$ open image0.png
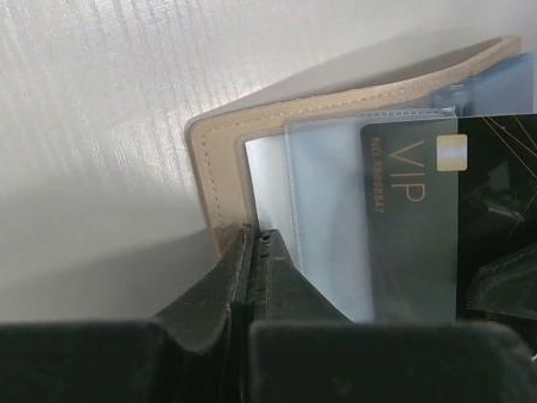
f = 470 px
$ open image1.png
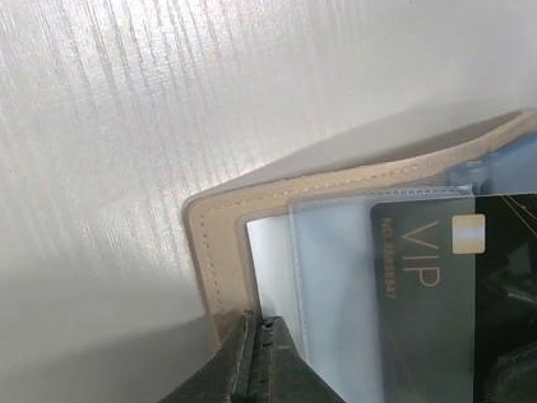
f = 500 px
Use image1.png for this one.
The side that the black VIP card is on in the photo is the right.
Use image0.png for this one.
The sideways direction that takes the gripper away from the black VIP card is left.
